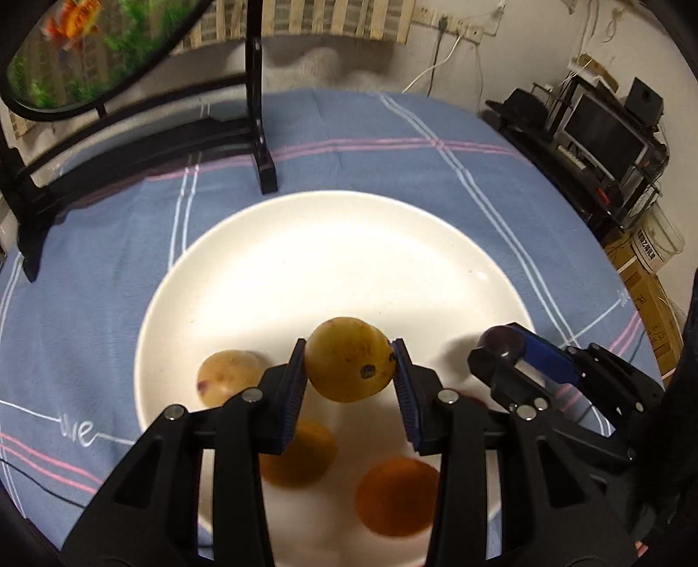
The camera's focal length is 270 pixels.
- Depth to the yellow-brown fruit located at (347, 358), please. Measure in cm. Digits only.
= 9.6
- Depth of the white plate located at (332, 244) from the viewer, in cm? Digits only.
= 20.2
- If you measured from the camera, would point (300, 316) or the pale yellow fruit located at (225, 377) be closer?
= pale yellow fruit located at (225, 377)
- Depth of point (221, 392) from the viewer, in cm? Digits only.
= 11.1
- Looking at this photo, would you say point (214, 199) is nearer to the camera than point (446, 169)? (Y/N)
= Y
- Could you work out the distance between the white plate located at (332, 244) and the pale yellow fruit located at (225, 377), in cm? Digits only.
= 12.4
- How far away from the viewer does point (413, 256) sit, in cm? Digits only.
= 20.6
